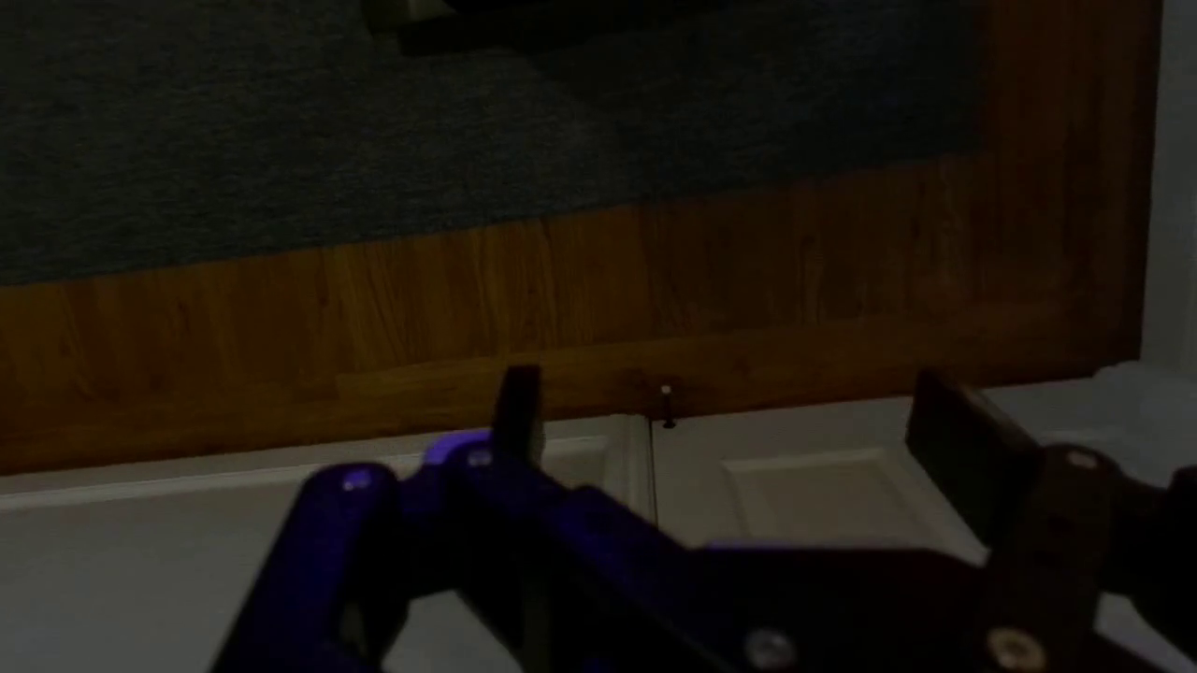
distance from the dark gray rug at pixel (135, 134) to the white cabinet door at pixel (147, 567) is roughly 74.1 cm
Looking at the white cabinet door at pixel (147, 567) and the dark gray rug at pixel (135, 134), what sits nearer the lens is the white cabinet door.
